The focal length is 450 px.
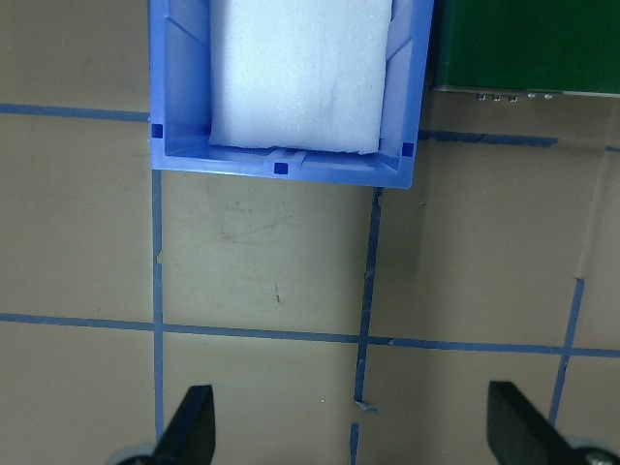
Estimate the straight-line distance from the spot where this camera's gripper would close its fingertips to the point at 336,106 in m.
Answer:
0.327

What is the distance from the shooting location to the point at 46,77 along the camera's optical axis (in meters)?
0.449

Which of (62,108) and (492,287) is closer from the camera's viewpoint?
(62,108)

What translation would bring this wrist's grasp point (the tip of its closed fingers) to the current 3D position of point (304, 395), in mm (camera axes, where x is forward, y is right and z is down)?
(373, -23, 137)

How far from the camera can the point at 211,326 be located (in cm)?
51.3

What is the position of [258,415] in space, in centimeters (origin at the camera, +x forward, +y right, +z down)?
(54.0, -6.8, 22.1)

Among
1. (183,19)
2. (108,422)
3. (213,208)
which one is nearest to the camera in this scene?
(183,19)

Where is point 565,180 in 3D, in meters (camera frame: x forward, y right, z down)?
(0.474, 0.266, -0.054)

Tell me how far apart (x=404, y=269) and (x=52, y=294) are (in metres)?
0.396

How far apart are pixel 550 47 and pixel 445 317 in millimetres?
290

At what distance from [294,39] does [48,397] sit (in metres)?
0.497

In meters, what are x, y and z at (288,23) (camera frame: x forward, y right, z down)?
(0.418, -0.024, -0.194)

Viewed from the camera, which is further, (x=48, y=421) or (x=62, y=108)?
(x=48, y=421)

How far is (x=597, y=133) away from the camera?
1.516 feet

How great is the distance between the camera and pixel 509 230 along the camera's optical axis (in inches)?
19.15

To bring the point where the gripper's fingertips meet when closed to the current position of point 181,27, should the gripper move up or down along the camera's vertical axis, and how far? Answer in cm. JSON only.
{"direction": "up", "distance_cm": 21.8}

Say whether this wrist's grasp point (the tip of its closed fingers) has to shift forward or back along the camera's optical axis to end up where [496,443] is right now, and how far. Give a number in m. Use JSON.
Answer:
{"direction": "back", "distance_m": 0.022}

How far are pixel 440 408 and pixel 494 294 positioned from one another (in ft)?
0.505

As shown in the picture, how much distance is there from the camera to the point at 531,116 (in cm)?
45.8

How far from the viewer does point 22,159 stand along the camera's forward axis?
46.8 cm

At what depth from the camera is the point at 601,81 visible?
389mm

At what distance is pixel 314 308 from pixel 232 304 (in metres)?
0.092

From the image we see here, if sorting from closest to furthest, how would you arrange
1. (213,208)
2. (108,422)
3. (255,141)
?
1. (255,141)
2. (213,208)
3. (108,422)

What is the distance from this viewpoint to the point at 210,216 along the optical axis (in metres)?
0.483

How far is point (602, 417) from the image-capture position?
1.773ft

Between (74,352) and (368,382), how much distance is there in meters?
0.346
